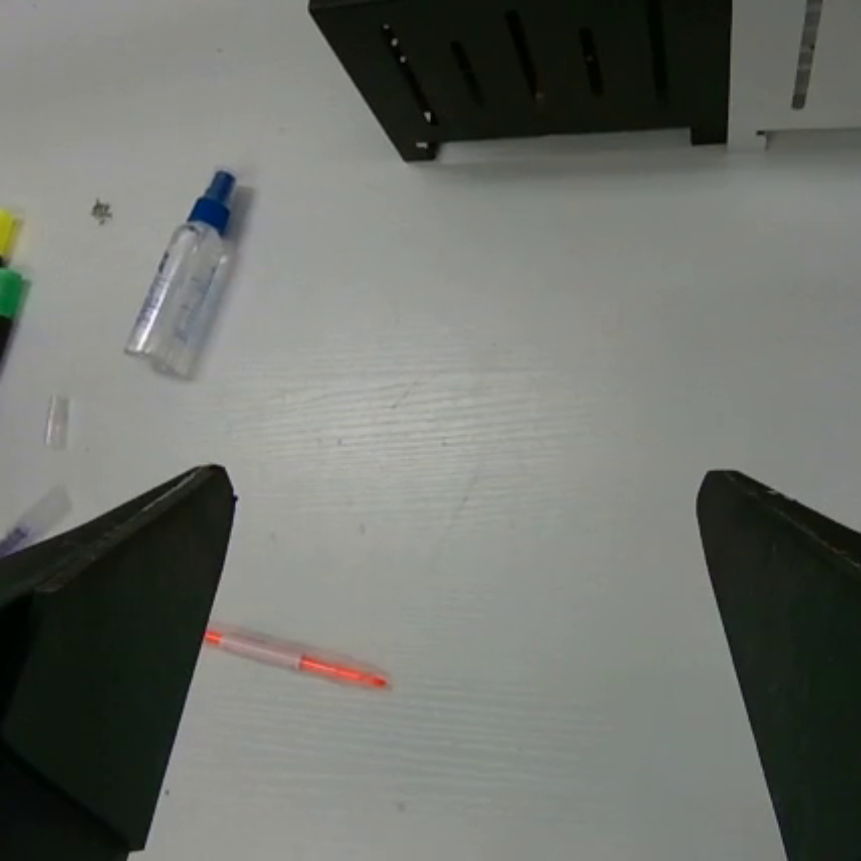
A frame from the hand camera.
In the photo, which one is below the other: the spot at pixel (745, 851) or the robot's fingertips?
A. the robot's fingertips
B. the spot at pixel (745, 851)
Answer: B.
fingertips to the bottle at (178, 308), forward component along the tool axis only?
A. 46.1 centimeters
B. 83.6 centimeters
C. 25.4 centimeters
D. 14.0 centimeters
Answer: C.
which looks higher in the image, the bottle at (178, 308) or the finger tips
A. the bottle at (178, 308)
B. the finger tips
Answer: A.
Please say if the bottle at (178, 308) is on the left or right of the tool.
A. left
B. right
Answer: A.
